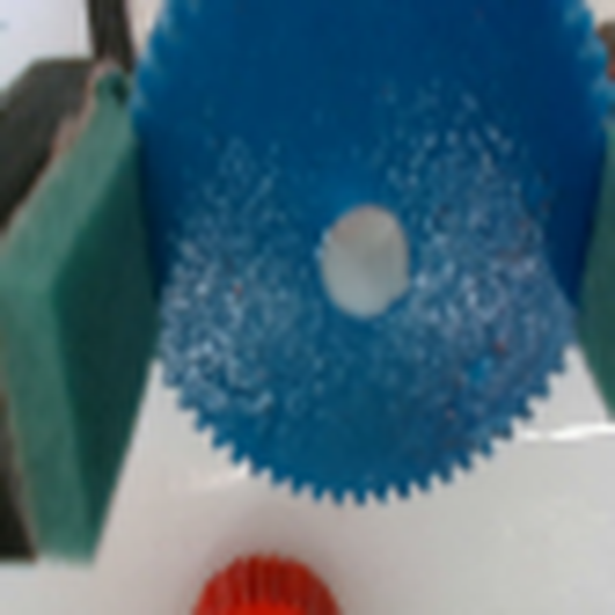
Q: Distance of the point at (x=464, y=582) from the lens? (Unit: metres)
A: roughly 0.380 m
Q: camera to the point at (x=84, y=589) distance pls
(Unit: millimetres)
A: roughly 389 mm
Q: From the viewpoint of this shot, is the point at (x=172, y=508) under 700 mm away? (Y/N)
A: Y
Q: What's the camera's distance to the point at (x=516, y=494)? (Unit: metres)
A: roughly 0.356 m
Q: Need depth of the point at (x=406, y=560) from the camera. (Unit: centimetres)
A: roughly 37.4 cm
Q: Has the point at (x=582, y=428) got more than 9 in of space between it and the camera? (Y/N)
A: Y
